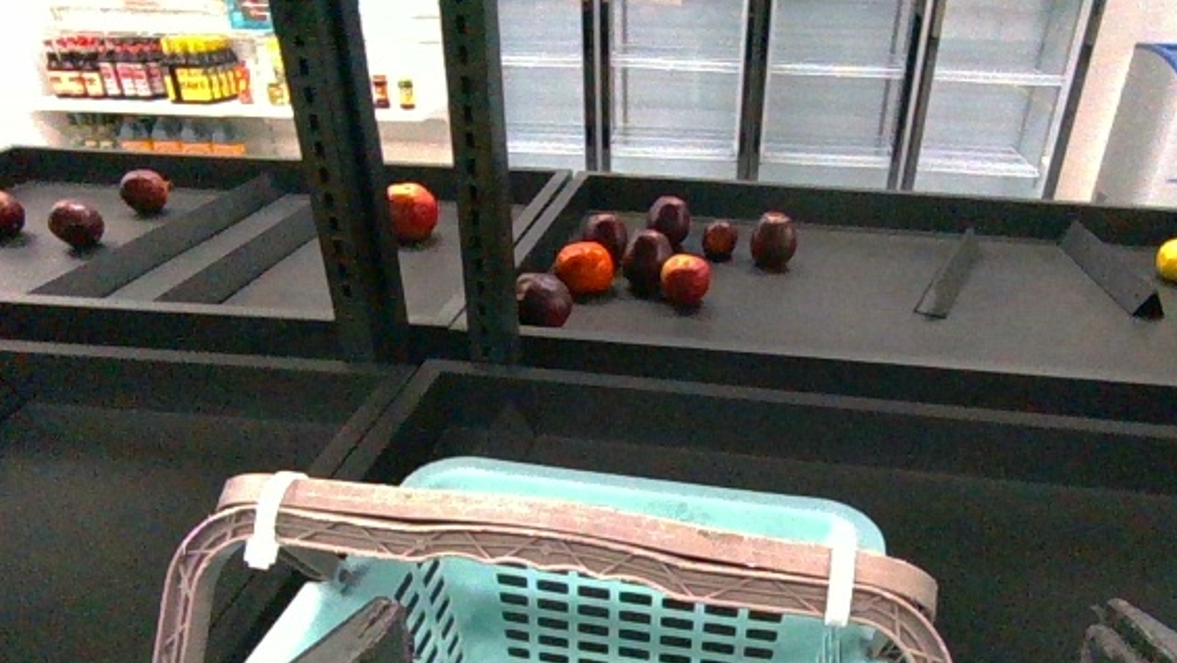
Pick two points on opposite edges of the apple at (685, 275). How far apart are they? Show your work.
Real size ~ 7.6 cm
Endpoints: (685, 255), (685, 307)
Size in the image = 307 - 255 = 52 px
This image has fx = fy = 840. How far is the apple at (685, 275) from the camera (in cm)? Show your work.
Distance = focal length * real size / size in the image = 840 * 7.6 / 52 = 122.8 cm
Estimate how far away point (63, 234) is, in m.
1.353
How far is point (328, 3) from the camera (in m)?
0.734
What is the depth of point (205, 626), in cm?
31.9
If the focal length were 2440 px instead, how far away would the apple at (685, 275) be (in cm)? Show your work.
Distance = focal length * real size / size in the image = 2440 * 7.6 / 52 = 356.6 cm
